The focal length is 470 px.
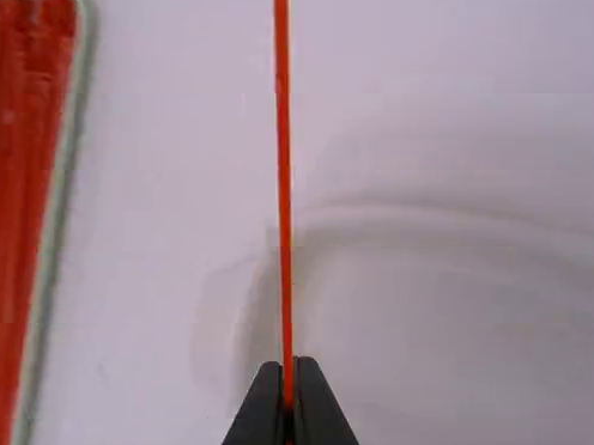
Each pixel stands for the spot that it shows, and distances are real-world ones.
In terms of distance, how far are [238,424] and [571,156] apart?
21.7 centimetres

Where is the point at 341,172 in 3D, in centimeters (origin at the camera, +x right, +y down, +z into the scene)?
(2.4, -2.7, 25.9)

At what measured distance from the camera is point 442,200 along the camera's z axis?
24.1 centimetres

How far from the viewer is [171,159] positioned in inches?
11.53

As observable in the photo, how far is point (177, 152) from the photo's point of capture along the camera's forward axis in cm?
29.2

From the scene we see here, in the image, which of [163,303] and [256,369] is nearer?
[256,369]

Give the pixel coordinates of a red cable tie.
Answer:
(282, 136)

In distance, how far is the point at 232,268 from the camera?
0.277 metres

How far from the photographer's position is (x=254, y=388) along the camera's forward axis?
0.260 ft

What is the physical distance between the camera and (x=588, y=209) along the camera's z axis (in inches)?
8.68

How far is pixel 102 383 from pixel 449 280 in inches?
8.88

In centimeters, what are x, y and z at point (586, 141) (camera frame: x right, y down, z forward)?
(13.6, -3.8, 22.2)

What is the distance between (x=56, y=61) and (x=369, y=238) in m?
0.240

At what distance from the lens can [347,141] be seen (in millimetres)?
258

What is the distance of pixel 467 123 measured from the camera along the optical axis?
23.9 cm

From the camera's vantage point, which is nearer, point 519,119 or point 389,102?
point 519,119

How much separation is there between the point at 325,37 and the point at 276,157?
2.89 inches

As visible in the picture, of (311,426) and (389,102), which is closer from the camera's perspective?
(311,426)
